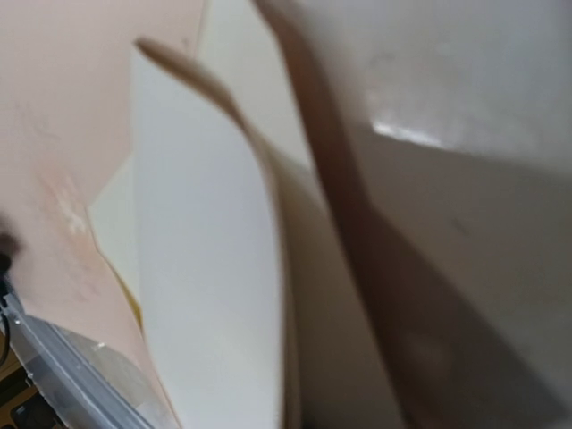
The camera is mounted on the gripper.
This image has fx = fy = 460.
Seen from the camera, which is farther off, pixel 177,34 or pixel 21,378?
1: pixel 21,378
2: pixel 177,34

1

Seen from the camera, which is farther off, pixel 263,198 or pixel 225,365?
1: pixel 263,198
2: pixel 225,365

2

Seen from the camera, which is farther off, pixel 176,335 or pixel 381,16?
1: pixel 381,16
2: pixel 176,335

2

